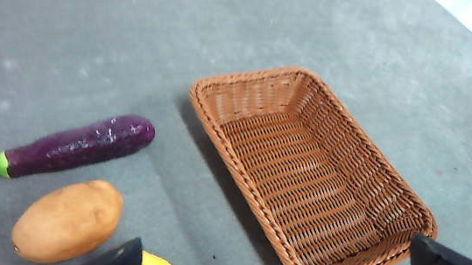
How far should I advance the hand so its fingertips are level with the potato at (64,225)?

17.9 cm more.

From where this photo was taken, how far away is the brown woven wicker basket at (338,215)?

Looks like 49.1 cm.

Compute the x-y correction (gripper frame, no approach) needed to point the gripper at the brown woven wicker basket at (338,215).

Shift 7.5 cm right and 15.4 cm down.

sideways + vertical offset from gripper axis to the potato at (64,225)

Go 17.7 cm left and 8.8 cm down.

